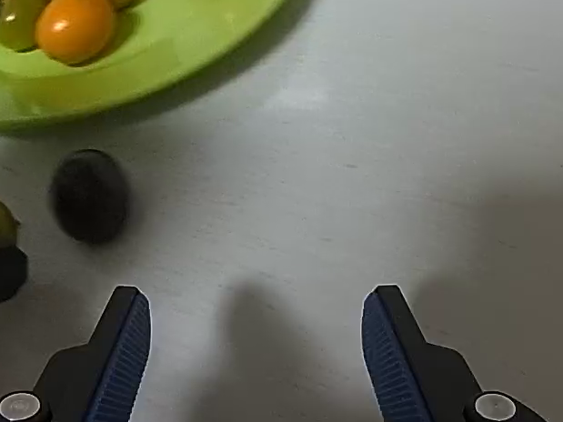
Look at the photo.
If you pull the dark wrinkled fruit located at [88, 185] toward the centre of the photo, on which side of it are you, left or right?
right
Suppose two copies of the lime green plate located at [184, 22] slid sideways at the same speed in opposite directions. Which way, right or left, is the one that exits the photo first going?
left
